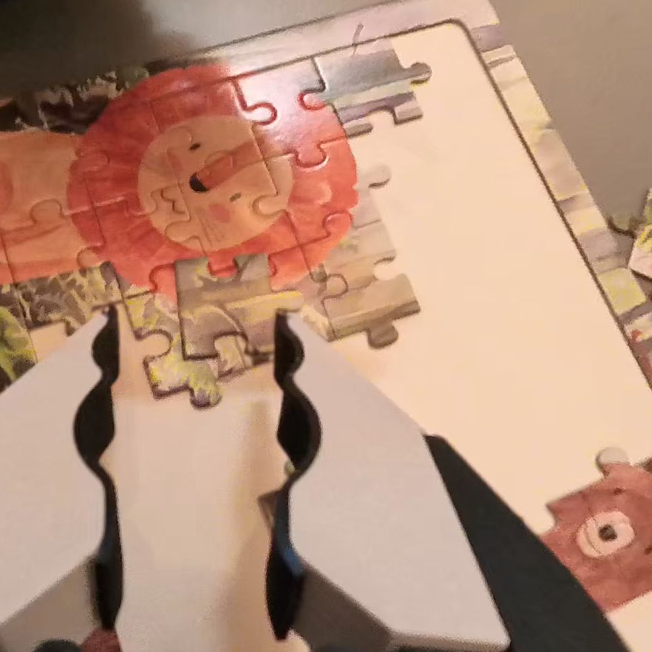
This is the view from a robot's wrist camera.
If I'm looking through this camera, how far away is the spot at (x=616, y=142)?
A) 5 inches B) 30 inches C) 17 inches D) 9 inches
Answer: D
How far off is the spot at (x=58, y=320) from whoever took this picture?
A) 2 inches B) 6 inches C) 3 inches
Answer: B
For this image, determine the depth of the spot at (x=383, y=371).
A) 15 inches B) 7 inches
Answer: B
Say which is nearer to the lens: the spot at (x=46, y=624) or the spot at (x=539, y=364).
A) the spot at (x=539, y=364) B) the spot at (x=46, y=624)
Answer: B
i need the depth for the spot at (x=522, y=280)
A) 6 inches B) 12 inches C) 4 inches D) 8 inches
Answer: D
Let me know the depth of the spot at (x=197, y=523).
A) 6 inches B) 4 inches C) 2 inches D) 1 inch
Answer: A
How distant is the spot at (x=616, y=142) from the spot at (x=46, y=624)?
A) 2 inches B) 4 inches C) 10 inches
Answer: C
